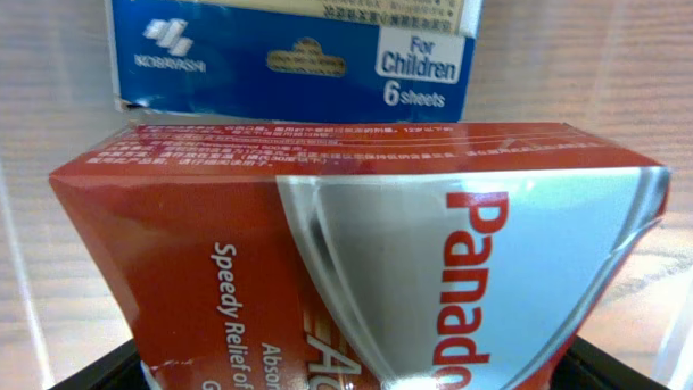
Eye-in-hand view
Camera-to-point at (244, 347) range? A rough figure will do.
2in
Hey, which is nearer the camera, the point at (637, 169) or the point at (151, 63)?
the point at (637, 169)
how far away is the point at (637, 169) from the point at (151, 63)
A rough figure will do.
4in
If I'm looking through this camera, how far away is the point at (215, 39)? A rough figure will do.
4in
The point at (632, 148) is further than the point at (398, 232) by how much? A rough figure will do.
5in
Is it more than 4in from the camera to the point at (509, 347)? Return a boolean.
false
